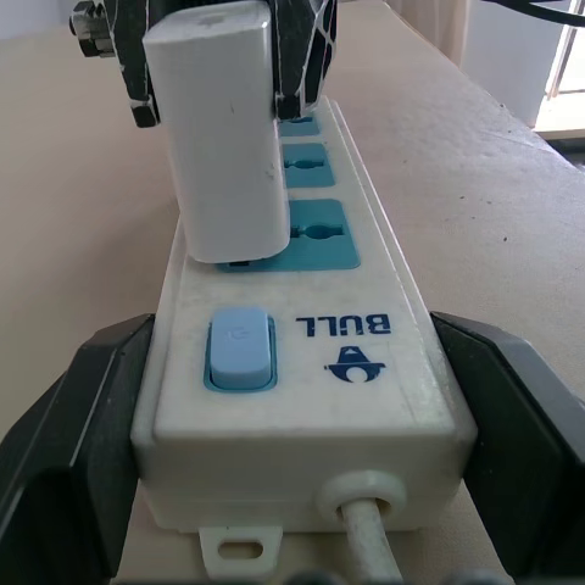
1. Estimate how far from the lens the pale blue rocker switch is. Reply in plain English.
Close to 0.08 m.
2. Estimate how far from the lens the charger is. Reply in plain English.
Close to 0.09 m.
3. Estimate how far from the lens the power strip is. Reply in plain English.
Close to 0.09 m.
